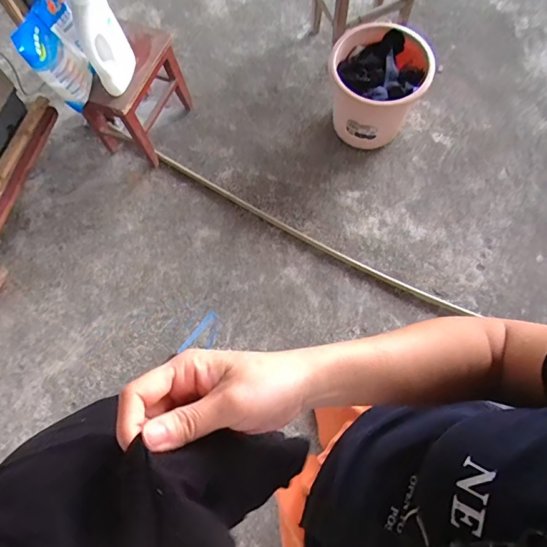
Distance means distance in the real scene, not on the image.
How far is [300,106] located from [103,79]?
74.0cm

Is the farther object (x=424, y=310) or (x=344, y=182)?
(x=344, y=182)

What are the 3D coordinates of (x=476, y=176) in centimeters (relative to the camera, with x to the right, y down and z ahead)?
(75.7, -36.3, 152.8)

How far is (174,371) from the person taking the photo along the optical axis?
24.0cm

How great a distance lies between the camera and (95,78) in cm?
119.8

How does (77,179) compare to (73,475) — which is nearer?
(73,475)

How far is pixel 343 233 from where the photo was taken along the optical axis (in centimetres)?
146.8

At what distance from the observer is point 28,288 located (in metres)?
1.445

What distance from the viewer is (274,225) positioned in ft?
4.871

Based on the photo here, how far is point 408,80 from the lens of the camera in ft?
4.280

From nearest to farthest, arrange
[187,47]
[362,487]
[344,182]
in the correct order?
[362,487], [344,182], [187,47]

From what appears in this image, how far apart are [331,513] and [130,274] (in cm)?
122.9

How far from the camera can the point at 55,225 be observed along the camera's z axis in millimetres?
1510

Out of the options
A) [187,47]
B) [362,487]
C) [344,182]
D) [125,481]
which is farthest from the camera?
[187,47]

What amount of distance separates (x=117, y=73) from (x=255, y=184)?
1.911ft

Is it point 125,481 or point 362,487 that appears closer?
point 125,481

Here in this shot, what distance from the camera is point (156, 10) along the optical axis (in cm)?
175.7

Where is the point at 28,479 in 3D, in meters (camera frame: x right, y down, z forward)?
(-0.137, 0.115, 0.228)

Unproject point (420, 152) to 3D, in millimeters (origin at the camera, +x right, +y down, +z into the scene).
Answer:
(562, -464, 1564)

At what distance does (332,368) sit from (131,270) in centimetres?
130.1

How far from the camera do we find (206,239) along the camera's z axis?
1.488 m

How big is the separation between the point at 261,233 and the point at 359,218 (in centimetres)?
36.4

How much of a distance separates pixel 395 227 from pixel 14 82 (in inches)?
53.99
